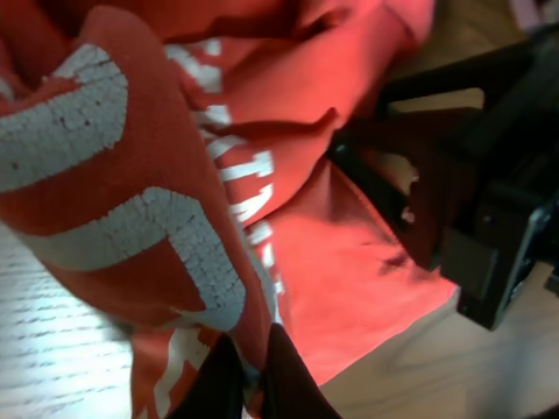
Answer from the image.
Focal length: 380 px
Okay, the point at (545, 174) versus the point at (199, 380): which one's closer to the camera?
Looks like the point at (199, 380).
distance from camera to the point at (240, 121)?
Looks like 13.8 cm.
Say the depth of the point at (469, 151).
Its depth is about 11.0 cm.
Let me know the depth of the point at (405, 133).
13.1 cm or so.
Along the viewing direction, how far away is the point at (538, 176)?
The depth is 10.3 cm.
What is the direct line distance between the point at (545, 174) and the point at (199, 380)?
~9.9 cm
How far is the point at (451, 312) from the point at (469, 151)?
Straight line: 23.8 cm.
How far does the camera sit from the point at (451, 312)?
31.1 cm or so.
